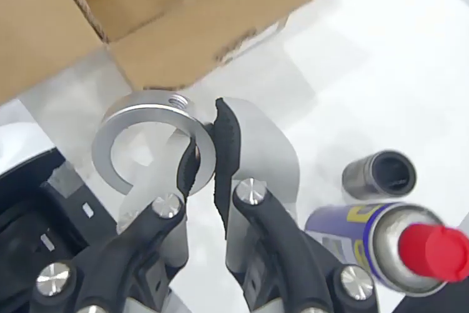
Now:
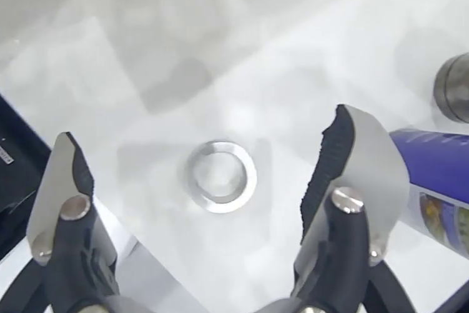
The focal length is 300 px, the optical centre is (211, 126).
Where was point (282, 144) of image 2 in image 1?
hidden
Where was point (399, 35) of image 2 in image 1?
[317, 151]
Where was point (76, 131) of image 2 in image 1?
[131, 212]
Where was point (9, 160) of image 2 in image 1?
[51, 247]
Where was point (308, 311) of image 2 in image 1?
on the gripper
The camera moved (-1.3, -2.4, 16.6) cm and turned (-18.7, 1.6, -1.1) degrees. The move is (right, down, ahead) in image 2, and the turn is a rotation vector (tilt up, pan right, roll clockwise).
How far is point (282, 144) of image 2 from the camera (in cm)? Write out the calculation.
Match in image 1: hidden, so can't triangulate
Depth by eye ~ 21.7 cm
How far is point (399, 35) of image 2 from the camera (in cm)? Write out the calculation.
Match in image 1: (317, 151)
Lens distortion: too large to triangulate
Depth by eye ~ 21.3 cm
